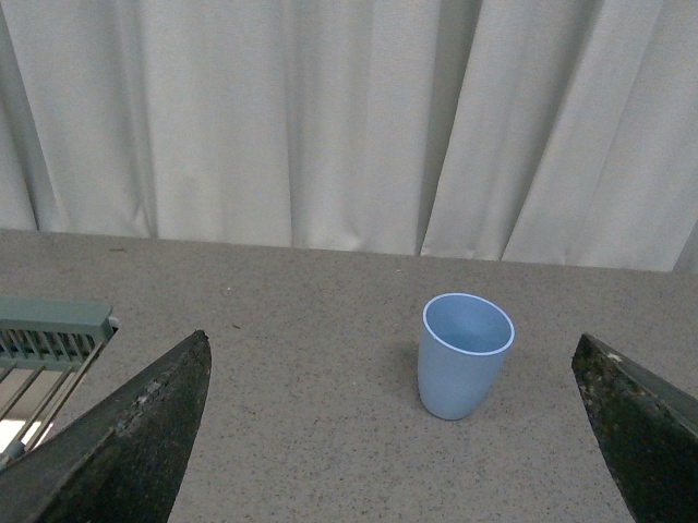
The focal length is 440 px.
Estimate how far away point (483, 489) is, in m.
0.36
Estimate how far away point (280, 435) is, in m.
0.39
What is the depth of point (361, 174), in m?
0.61
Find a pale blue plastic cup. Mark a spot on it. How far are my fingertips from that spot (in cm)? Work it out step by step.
Where the fingertips would meet: pixel (386, 359), depth: about 10.2 cm
Pale blue plastic cup: pixel (466, 331), depth: about 43.0 cm
Forward = object depth - fingertip depth = 43.0 - 10.2 = 32.8 cm
Right of the fingertips: about 10.8 cm
Down from the fingertips: about 4.2 cm
Distance = sqrt(forward^2 + right^2 + down^2) = sqrt(32.8^2 + 10.8^2 + 4.2^2) = 34.8 cm
